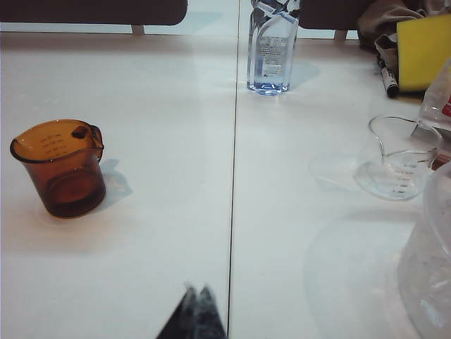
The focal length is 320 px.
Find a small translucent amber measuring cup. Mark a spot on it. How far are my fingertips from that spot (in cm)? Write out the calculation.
Where the fingertips would meet: at (199, 293), depth ≈ 9.6 cm
Small translucent amber measuring cup: at (61, 165), depth ≈ 23.3 cm
Ahead = object depth - fingertip depth = 23.3 - 9.6 = 13.7 cm
Right of the fingertips ≈ -11.2 cm
Down from the fingertips ≈ -3.9 cm
Straight-line distance = sqrt(ahead^2 + right^2 + down^2) = sqrt(13.7^2 + (-11.2)^2 + (-3.9)^2) = 18.1 cm
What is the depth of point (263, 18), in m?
0.392
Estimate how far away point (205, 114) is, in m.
0.403
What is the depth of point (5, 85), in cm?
45.8
